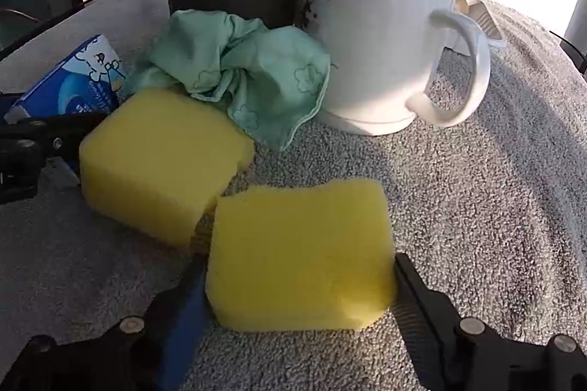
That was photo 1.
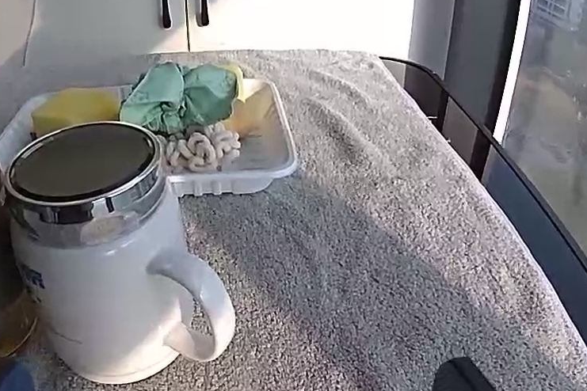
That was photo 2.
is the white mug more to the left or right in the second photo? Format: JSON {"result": "left"}
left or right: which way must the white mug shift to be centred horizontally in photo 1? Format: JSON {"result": "left"}
